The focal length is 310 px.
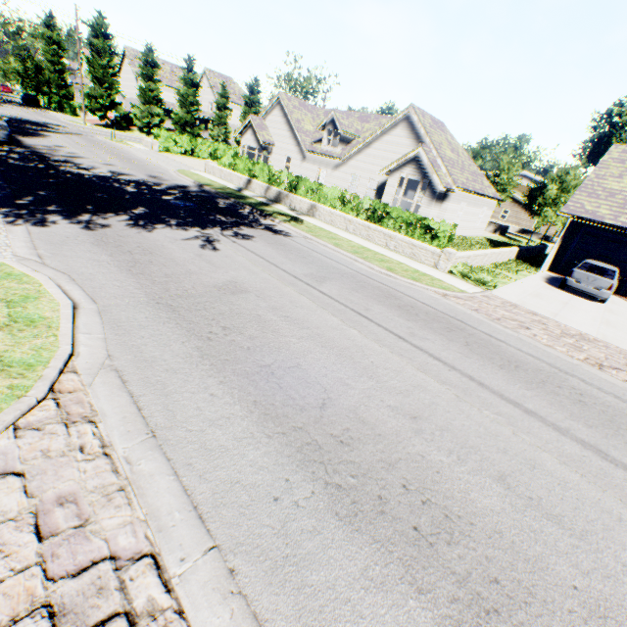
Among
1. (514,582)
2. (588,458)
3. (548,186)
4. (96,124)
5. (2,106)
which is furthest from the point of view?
(96,124)

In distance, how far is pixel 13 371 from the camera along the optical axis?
3617mm

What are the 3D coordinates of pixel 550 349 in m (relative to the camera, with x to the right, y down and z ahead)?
(6.20, 0.94, 8.22)

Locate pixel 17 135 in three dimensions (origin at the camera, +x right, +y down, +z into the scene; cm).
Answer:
(-1880, -1128, 1989)

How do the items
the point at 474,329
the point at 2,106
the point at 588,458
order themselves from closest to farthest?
the point at 588,458, the point at 474,329, the point at 2,106

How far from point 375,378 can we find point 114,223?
28.7 feet

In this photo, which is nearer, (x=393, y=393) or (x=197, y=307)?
(x=393, y=393)

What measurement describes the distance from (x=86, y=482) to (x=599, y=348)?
1208 centimetres

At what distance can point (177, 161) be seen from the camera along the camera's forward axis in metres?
27.8

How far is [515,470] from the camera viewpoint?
4.16m

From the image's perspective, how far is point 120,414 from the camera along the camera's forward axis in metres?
3.53

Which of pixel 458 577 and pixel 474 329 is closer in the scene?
pixel 458 577

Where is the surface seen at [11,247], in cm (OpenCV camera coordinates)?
(-622, -136, 645)

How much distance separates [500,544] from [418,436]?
1.37m

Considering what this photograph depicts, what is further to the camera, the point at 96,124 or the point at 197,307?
the point at 96,124

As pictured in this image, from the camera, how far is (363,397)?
4777 millimetres

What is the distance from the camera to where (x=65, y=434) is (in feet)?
10.4

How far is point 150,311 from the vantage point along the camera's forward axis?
218 inches

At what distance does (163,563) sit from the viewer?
2420 millimetres

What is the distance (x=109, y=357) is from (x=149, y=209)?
9.06 metres

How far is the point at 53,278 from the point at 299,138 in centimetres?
2923

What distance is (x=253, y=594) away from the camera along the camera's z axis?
2.39 meters

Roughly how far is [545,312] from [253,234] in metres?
11.0
